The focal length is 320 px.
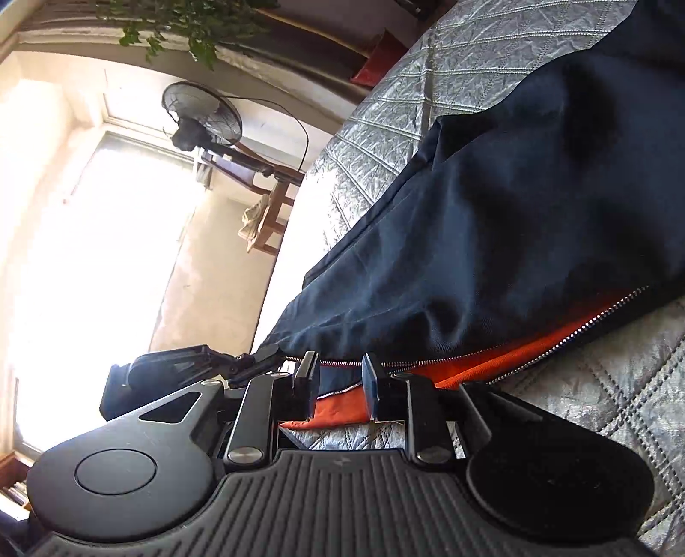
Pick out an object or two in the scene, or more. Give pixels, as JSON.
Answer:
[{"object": "sunlit window", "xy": [107, 240]}]

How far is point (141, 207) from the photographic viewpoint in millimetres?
2276

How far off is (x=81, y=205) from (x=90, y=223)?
0.21m

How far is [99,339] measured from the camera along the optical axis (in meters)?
2.05

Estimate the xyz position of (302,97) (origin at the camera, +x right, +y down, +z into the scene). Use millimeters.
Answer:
(-174, -825, 1205)

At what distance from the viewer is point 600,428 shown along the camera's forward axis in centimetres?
8.7

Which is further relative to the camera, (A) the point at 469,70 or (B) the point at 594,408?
(A) the point at 469,70

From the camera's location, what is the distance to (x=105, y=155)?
2.13 meters

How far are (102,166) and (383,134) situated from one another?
114.25 inches

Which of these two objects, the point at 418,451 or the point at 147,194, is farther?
the point at 147,194

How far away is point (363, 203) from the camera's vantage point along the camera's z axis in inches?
16.53

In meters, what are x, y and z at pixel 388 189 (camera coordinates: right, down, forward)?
(0.049, -0.106, 0.329)

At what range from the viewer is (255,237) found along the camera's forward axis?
1620 millimetres

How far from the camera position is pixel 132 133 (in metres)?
2.17

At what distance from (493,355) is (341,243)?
11.85 inches

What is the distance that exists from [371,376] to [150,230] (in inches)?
109.54

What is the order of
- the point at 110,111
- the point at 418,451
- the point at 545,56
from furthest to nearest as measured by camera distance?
the point at 110,111
the point at 545,56
the point at 418,451

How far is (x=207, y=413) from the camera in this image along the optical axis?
72 mm
